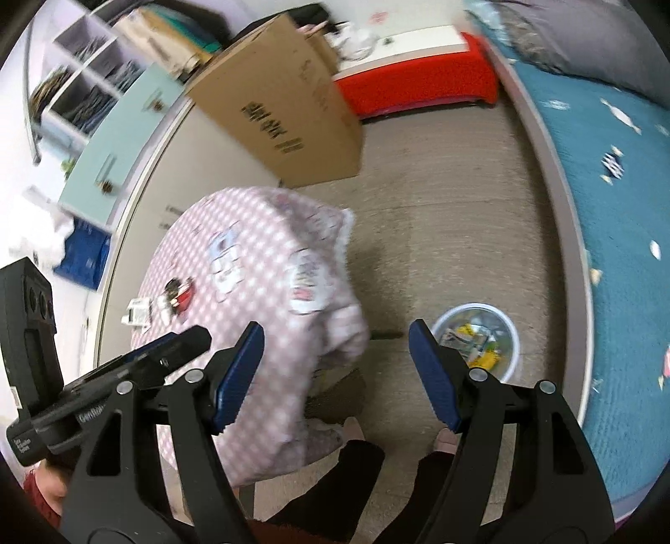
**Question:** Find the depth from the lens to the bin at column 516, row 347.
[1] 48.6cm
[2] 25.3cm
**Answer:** 1

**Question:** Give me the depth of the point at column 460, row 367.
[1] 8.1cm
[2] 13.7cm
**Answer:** 1

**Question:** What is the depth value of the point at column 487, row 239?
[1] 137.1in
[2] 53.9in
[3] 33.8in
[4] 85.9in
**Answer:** 3

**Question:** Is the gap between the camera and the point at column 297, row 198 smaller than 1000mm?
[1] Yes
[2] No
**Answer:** 1

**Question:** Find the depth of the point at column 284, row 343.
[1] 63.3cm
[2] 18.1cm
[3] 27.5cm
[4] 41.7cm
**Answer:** 3

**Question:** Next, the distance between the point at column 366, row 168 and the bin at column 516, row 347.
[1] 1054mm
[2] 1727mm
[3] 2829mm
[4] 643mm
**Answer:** 1

